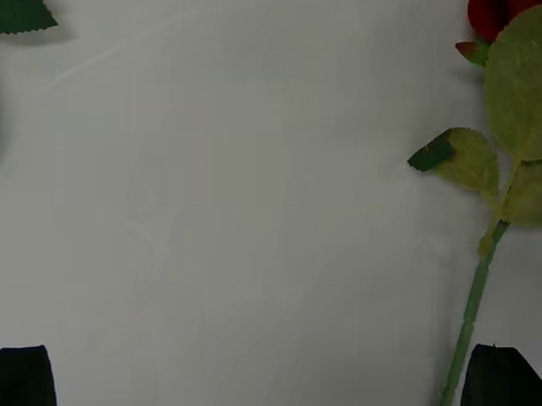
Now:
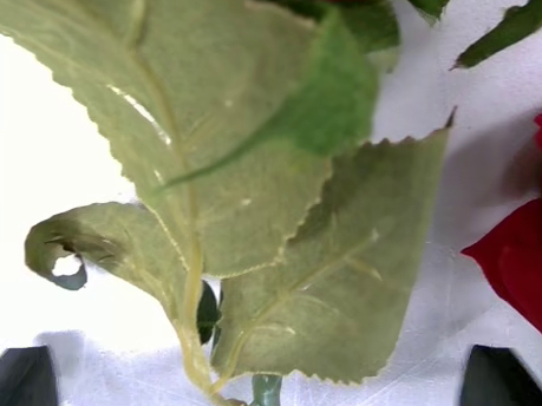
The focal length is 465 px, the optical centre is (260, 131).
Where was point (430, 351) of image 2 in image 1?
out of view
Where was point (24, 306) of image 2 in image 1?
[373, 181]
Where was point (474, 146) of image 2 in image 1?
out of view
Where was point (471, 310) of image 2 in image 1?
out of view
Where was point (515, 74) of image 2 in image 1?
out of view
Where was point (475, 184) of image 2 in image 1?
out of view
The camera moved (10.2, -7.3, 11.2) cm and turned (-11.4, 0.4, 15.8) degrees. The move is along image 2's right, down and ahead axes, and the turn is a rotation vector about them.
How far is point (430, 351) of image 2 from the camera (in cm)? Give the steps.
Same point in image 1: out of view, so can't triangulate
Depth by eye ~ 11.2 cm
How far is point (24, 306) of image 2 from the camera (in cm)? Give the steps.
Same point in image 1: (373, 181)
Lens distortion: small
Corrected for the turn = (373, 181) rotated by (11.4, -0.4, -15.8) degrees = (367, 57)
Shift in x = 367 - 24 = 343 px
Pixels from centre = 367 - 260 = 107 px
Depth = (focal length * move right - pixels from centre * move ahead) / shift = (465 * 10.2 - 107 * 11.2) / 343 = (4743 - 1198.4) / 343 = 3544.6 / 343 = 10.3 cm
